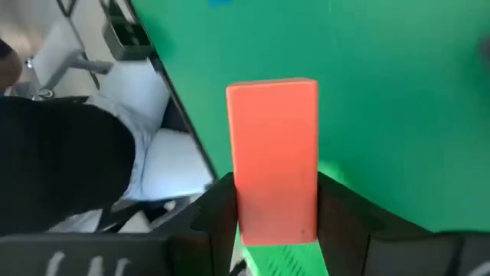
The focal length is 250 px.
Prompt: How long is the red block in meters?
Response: 0.06

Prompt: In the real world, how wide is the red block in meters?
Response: 0.03

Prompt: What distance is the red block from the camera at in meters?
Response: 0.09

